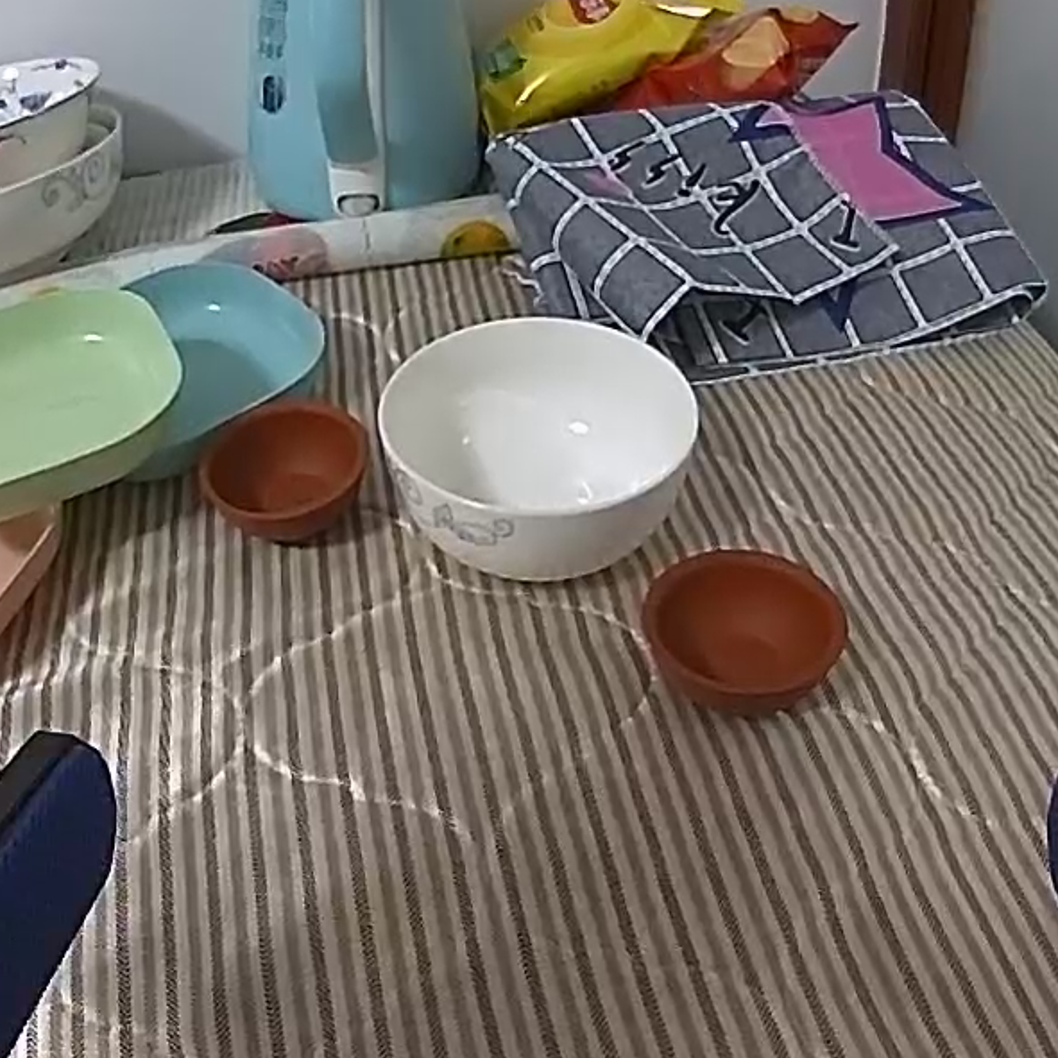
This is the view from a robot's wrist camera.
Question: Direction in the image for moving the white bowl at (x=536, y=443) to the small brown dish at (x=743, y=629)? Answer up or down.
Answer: Down.

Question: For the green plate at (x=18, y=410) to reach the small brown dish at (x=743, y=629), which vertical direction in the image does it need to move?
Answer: Down.

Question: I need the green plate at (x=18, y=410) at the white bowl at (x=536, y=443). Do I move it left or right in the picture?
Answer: Right.

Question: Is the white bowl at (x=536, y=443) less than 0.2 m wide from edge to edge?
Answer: Yes.

